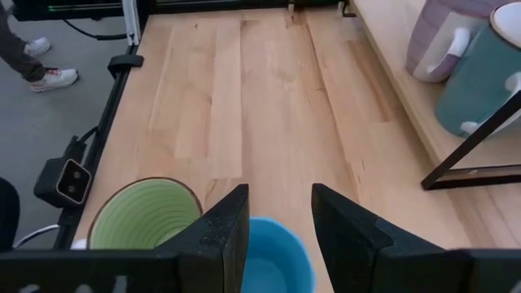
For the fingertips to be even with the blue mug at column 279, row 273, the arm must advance 11.3 centimeters.
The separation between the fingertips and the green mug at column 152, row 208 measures 17.6 centimeters.
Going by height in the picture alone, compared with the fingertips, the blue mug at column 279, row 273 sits lower.
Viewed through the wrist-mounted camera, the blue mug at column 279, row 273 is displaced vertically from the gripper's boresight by 15.9 centimeters down.
